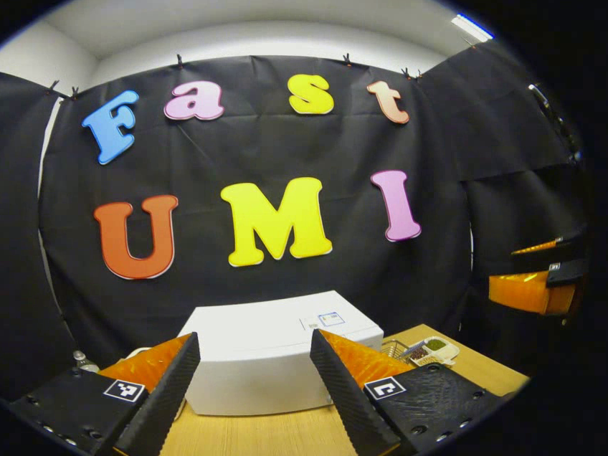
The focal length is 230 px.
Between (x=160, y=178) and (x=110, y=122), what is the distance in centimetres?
35.9

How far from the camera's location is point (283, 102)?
2.428ft

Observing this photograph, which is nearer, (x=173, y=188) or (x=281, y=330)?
(x=281, y=330)

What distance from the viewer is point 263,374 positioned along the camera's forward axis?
0.31 m

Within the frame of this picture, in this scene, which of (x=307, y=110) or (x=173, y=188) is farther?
(x=307, y=110)

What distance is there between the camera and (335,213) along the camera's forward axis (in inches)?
29.80

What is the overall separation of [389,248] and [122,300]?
92.3 cm

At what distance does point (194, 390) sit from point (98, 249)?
1.851 ft

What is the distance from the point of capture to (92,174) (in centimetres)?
49.3

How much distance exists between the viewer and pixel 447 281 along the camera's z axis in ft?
2.62

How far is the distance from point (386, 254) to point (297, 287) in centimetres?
33.9

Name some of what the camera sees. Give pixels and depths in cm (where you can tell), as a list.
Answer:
- microwave (269, 354): 31.0 cm
- bottle (82, 361)

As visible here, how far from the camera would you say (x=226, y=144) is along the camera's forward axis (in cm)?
67.0

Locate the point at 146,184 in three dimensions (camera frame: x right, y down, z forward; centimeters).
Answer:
(-47.8, -16.1, 57.5)

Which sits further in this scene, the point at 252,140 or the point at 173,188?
the point at 252,140

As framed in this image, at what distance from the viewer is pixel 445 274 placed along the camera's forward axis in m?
0.80

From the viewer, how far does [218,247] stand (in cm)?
64.7

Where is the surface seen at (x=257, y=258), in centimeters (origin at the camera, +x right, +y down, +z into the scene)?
(-14.1, 10.7, 68.6)
